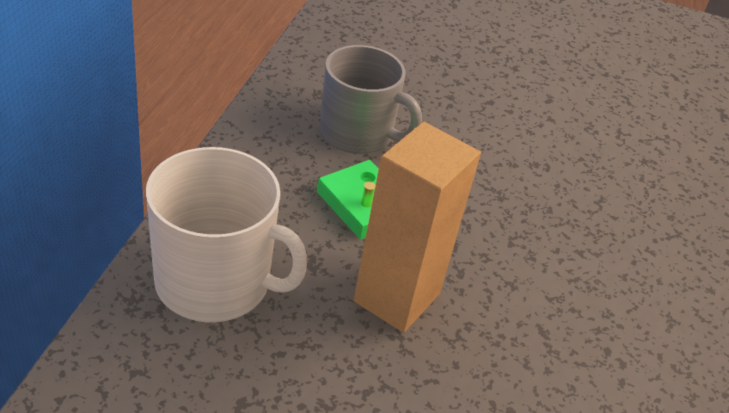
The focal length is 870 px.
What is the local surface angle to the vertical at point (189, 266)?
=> Approx. 2 degrees
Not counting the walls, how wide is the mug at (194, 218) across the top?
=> Approx. 3.4 inches
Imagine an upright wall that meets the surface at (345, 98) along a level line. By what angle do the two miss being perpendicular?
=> Approx. 90 degrees
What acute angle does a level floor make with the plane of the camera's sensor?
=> Approx. 47 degrees
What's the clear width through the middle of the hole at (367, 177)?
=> Approx. 0.5 inches
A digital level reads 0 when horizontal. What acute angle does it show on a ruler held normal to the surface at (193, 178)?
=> Approx. 2 degrees
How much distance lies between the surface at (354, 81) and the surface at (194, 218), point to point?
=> Approx. 8.9 inches
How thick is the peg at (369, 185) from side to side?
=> Approx. 0.4 inches
